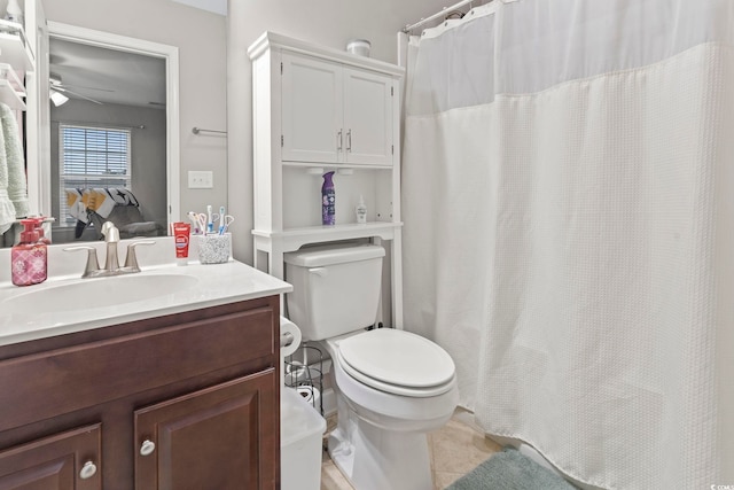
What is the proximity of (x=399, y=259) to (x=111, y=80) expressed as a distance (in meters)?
1.32

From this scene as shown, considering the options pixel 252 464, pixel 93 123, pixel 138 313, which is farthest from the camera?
pixel 93 123

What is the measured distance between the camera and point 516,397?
5.29ft

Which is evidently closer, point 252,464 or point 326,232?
point 252,464

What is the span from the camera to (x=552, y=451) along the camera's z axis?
4.88 feet

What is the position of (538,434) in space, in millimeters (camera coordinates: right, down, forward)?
(669, 738, 1539)

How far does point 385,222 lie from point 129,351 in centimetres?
129

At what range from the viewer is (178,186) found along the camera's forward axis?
4.64 feet

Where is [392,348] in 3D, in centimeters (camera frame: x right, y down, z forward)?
(10, 40, 152)

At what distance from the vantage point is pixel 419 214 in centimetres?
196

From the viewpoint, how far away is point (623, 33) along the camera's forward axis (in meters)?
1.27

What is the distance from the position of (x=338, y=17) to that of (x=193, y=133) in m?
0.91

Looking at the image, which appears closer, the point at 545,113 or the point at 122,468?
the point at 122,468

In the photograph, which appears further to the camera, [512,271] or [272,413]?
[512,271]

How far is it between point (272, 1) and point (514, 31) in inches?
38.7

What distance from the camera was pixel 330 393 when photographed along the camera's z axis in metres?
1.89

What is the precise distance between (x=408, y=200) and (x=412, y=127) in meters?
0.35

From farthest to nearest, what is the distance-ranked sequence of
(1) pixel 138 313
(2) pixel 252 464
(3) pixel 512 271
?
(3) pixel 512 271 > (2) pixel 252 464 > (1) pixel 138 313

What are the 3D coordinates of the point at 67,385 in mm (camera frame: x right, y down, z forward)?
(-607, 283, 799)

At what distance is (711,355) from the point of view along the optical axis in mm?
1103

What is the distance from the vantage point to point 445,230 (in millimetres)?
1865

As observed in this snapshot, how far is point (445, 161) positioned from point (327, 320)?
35.9 inches

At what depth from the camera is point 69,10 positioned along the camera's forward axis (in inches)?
47.6
